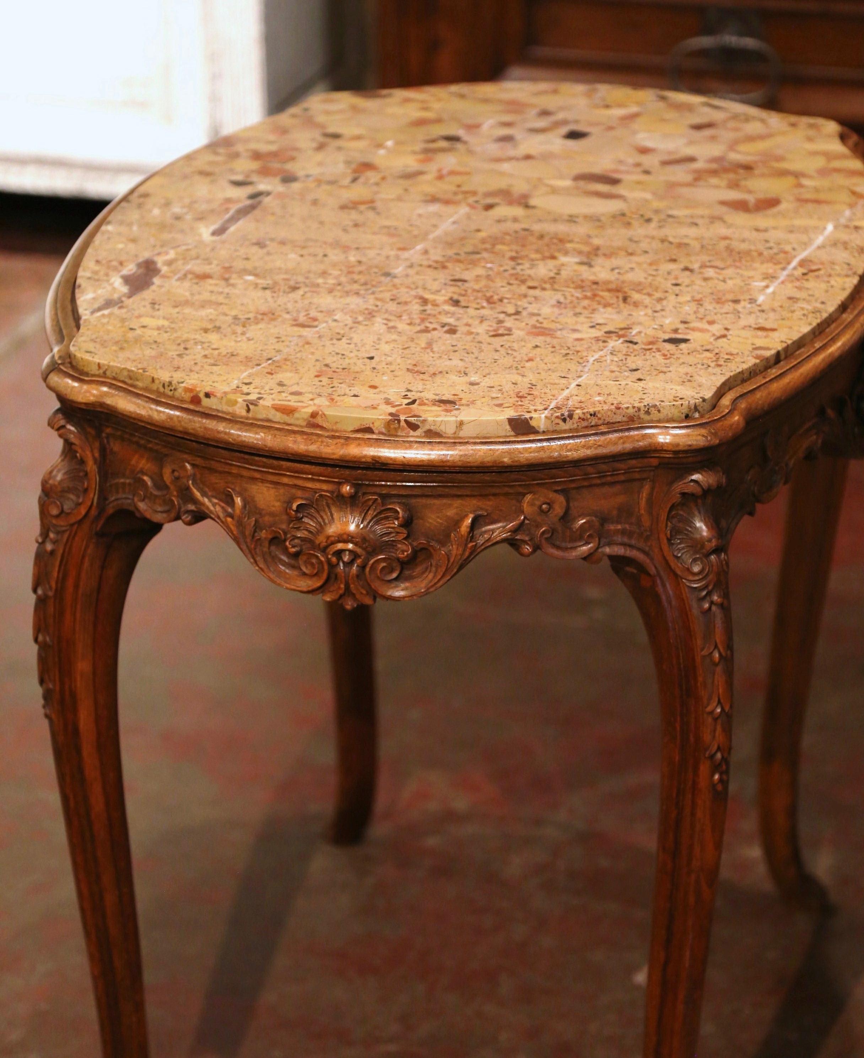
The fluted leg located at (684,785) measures 0.05 m across.
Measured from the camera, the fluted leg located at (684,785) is 1.67 m away.
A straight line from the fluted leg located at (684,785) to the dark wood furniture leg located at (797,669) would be 0.55 m long.
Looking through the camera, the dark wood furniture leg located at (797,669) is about 2.19 m away.
